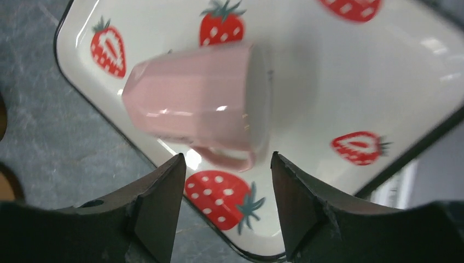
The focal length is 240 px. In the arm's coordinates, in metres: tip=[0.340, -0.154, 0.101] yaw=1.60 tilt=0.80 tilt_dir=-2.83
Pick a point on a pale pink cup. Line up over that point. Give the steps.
Pale pink cup: at (197, 107)
Spot straight below the gripper: (236, 152)
Gap right in the image ~ -0.024 m
Gap up in the image ~ 0.032 m
Image right, in the arm's axes = (cos(yaw), sin(yaw)) = (cos(1.60), sin(1.60)) = (-0.029, 1.000)
Image up, in the arm's axes = (-sin(yaw), cos(yaw)) = (-1.000, -0.029)
Move = gap right * image right + gap up * image up = -0.024 * (-0.029, 1.000) + 0.032 * (-1.000, -0.029) = (-0.031, -0.025) m
Target = tip + move = (0.340, -0.154) + (-0.031, -0.025) = (0.309, -0.179) m
Distance to move = sqrt((-0.031)**2 + (-0.025)**2) = 0.040 m
Lined up to begin with (within 0.02 m)? 0.040 >= 0.02, so no
